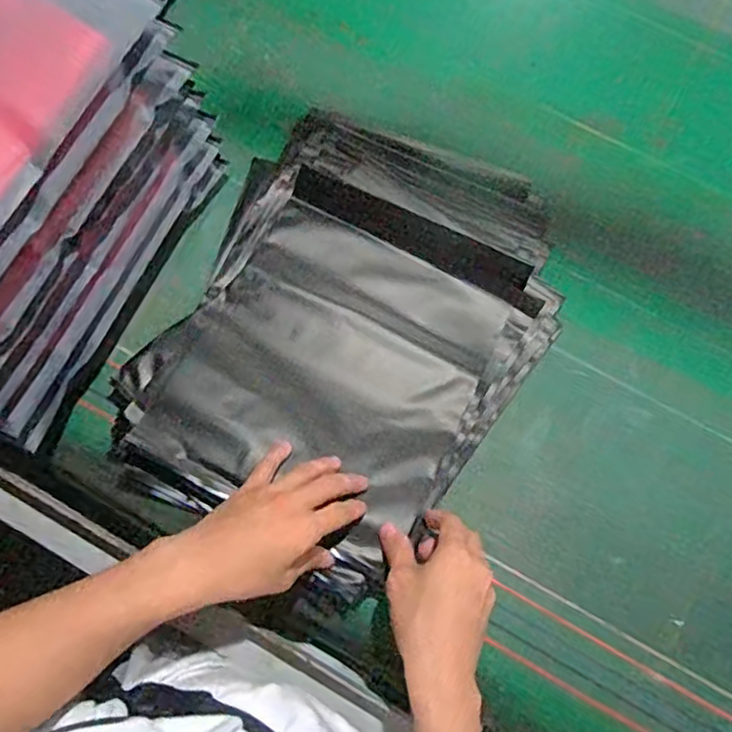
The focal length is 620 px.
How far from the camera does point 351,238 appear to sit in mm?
662

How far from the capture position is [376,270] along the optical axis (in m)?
0.645

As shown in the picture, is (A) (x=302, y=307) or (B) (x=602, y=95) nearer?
(A) (x=302, y=307)

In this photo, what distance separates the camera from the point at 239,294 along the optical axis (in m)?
0.615

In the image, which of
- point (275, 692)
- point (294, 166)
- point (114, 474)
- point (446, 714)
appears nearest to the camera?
point (446, 714)

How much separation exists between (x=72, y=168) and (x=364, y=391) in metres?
0.307

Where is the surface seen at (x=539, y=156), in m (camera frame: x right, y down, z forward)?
(0.252, -0.305, 0.909)

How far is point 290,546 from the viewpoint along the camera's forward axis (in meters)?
0.463

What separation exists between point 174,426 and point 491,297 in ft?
1.094

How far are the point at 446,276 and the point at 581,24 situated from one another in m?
0.535

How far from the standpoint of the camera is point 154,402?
0.568 m

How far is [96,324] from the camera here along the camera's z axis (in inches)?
22.31

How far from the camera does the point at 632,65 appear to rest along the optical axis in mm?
892

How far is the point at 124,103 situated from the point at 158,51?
51 millimetres

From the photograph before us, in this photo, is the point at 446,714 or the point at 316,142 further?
the point at 316,142

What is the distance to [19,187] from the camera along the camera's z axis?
0.451 meters

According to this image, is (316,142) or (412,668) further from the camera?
(316,142)

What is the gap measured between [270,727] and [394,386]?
11.76 inches

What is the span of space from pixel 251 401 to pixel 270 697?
0.247 meters

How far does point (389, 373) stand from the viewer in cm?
60.2

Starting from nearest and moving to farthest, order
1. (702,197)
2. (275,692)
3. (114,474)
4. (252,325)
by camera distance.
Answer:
(275,692), (114,474), (252,325), (702,197)

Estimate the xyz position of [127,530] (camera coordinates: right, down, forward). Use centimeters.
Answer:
(-20.8, 14.4, 54.4)

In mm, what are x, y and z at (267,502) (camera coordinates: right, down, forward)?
(-76, 104, 477)
